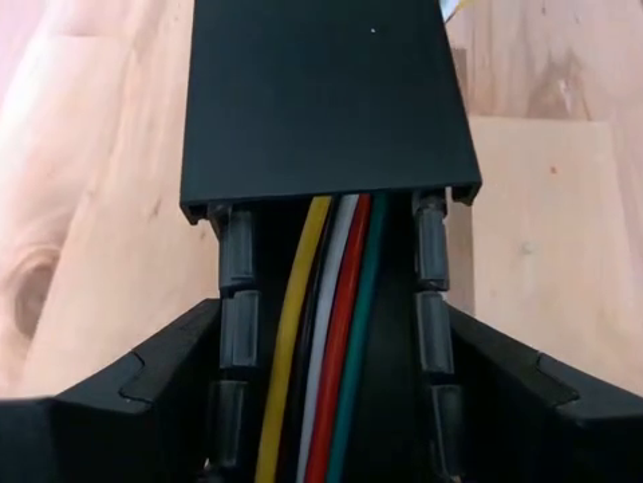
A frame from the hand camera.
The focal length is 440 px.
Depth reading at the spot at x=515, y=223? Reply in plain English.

Seen from the camera, the spot at x=515, y=223 lies at a depth of 0.143 m.

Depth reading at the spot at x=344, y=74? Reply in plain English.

Seen from the camera, the spot at x=344, y=74 lies at a depth of 0.090 m.

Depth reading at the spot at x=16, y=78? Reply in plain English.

Seen from the camera, the spot at x=16, y=78 lies at a depth of 0.173 m.

